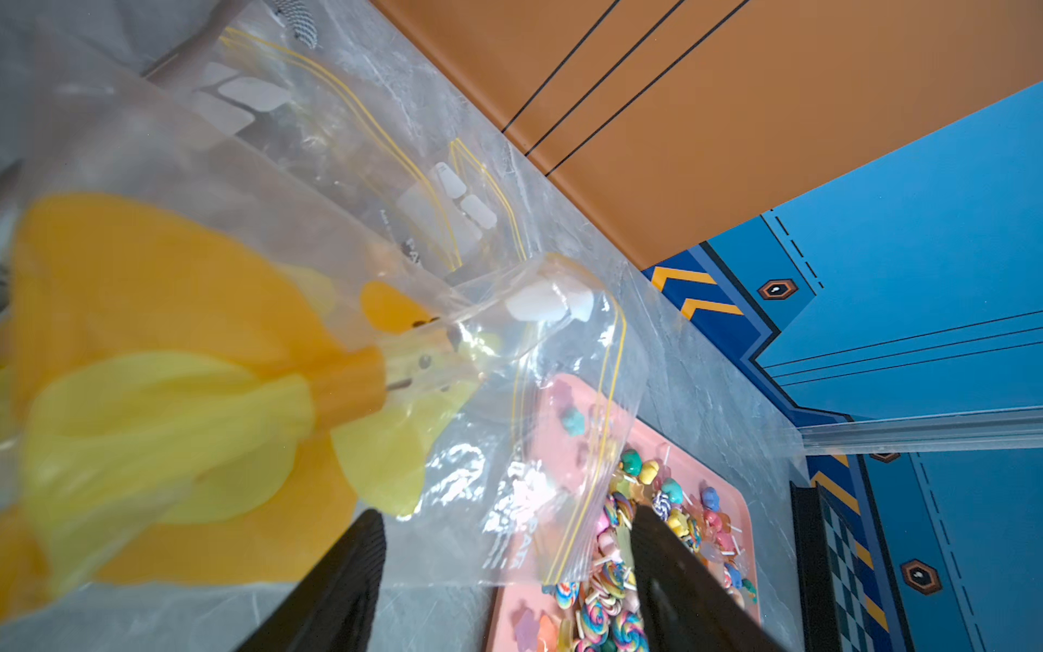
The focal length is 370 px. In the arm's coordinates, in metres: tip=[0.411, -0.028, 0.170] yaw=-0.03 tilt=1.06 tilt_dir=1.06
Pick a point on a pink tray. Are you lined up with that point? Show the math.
Pink tray: pixel (519, 596)
Going straight down, the gripper lands at: (336, 509)
Offset right in the picture ≈ 0.128 m
Offset up in the picture ≈ -0.053 m
Picture right, in the arm's axes = (cos(yaw), sin(yaw)) = (cos(-0.03), sin(-0.03)) = (1.000, -0.030)
Picture up, in the arm's axes = (-sin(yaw), cos(yaw)) = (0.030, 1.000)
Move = offset right × picture right + offset up × picture up = 0.128 × (1.000, -0.030) + (-0.053) × (0.030, 1.000) = (0.126, -0.057) m
Goal = tip + move = (0.411, -0.028) + (0.126, -0.057) = (0.537, -0.085) m
Distance to move = √(0.126² + (-0.057)²) = 0.138 m
Lined up (within 0.02 m)? 0.138 ≥ 0.02, so no
